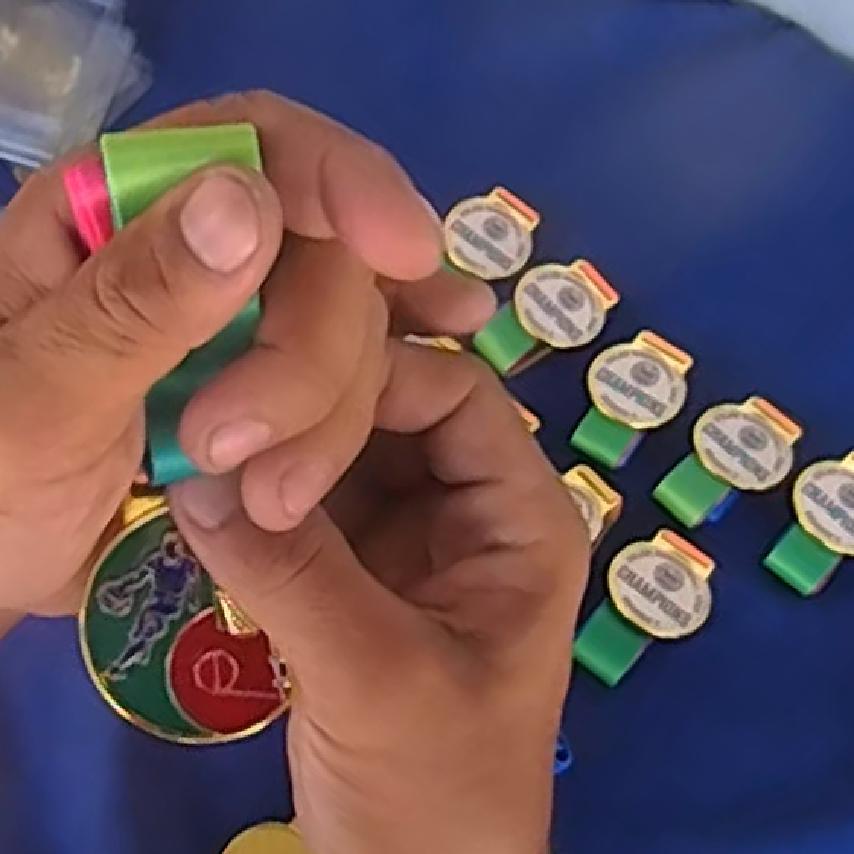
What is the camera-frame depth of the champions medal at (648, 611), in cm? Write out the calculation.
Opposite edges: (692, 543), (596, 677)
Real size across the line of sight: about 7.9 cm
Size in pixels = sqrt((692 - 596)^2 + (677 - 543)^2) = 165 px
Focal length: about 1080 px
Depth = focal length * real size / size in pixels = 1080 * 7.9 / 165 = 51.7 cm
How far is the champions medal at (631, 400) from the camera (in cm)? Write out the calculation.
Opposite edges: (667, 341), (589, 459)
Real size across the line of sight: about 7.3 cm
Size in pixels = sqrt((667 - 589)^2 + (459 - 341)^2) = 141 px
Depth = focal length * real size / size in pixels = 1080 * 7.3 / 141 = 55.9 cm
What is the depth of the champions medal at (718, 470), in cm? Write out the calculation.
Opposite edges: (774, 406), (684, 526)
Real size across the line of sight: about 7.6 cm
Size in pixels = sqrt((774 - 684)^2 + (526 - 406)^2) = 150 px
Depth = focal length * real size / size in pixels = 1080 * 7.6 / 150 = 54.7 cm
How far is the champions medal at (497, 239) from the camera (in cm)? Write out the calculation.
Opposite edges: (443, 222), (539, 222)
Real size across the line of sight: about 5.4 cm
Size in pixels = 539 - 443 = 96 px
Depth = focal length * real size / size in pixels = 1080 * 5.4 / 96 = 60.8 cm
